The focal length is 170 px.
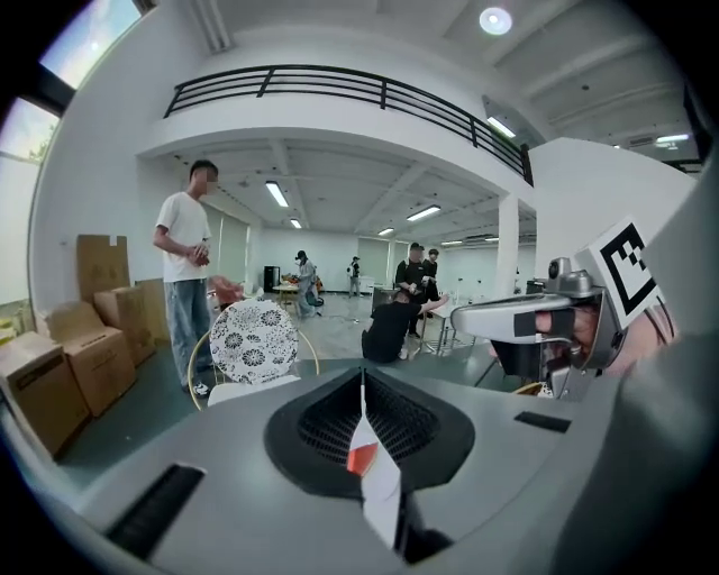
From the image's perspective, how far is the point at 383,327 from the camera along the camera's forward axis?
1560mm

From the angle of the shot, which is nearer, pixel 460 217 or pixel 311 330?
pixel 311 330

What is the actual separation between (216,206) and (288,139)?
8.379 feet

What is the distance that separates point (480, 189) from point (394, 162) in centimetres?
170.0

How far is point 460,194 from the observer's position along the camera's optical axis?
9.308 feet

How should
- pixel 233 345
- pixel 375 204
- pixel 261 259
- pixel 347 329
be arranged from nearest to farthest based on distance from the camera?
pixel 233 345 → pixel 347 329 → pixel 375 204 → pixel 261 259

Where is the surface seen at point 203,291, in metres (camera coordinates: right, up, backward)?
(-1.188, -0.043, -1.018)

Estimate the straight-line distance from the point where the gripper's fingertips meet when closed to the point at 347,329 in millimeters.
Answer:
3153

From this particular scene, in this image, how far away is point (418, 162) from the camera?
201.9 cm

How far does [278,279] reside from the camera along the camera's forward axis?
17.196ft

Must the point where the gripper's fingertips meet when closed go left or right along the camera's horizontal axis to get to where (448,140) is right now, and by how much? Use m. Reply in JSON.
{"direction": "right", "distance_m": 1.047}

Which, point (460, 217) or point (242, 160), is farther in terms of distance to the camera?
point (460, 217)

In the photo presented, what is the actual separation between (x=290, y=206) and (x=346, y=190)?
1820 millimetres

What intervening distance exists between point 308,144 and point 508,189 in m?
2.92

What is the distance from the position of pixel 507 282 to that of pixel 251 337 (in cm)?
306.9

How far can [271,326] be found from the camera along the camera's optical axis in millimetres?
738

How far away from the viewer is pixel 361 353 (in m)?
2.29

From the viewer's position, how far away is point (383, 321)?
1562 mm

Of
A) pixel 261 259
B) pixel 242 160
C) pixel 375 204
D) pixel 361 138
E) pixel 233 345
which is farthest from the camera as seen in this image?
pixel 261 259

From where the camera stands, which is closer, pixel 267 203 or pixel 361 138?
pixel 361 138

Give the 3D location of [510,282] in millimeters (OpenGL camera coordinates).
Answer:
(2265, 51, -2085)

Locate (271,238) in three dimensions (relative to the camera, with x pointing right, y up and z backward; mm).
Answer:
(-2866, 1516, -4982)

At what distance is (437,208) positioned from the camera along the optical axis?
3033 mm

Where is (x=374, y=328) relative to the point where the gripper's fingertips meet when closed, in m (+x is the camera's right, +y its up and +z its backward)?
(0.125, -0.356, -1.484)

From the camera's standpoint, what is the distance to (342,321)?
139.98 inches

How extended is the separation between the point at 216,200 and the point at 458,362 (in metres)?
5.15

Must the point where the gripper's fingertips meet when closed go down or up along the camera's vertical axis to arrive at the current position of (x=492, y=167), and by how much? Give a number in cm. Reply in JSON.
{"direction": "up", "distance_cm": 170.6}
